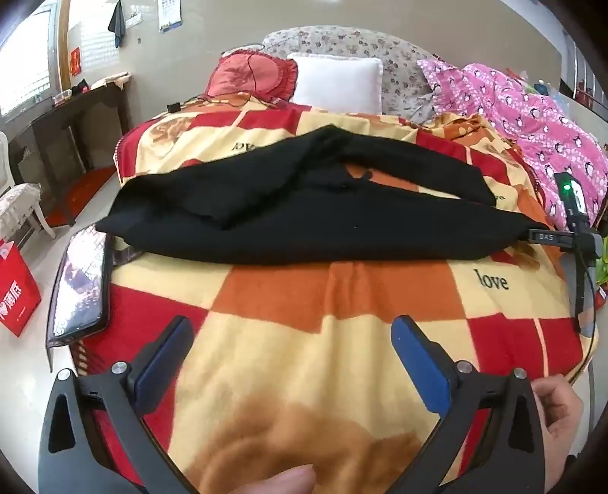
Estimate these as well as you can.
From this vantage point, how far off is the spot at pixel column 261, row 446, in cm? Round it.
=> That's 9 centimeters.
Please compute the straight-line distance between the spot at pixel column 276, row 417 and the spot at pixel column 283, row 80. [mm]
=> They're about 975 millimeters apart.
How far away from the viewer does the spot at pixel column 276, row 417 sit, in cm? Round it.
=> 11 centimeters, roughly.
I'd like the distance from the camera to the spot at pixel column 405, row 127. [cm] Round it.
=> The depth is 36 centimeters.
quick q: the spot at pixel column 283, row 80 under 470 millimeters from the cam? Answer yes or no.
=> no
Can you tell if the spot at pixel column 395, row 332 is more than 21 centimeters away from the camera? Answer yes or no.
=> no
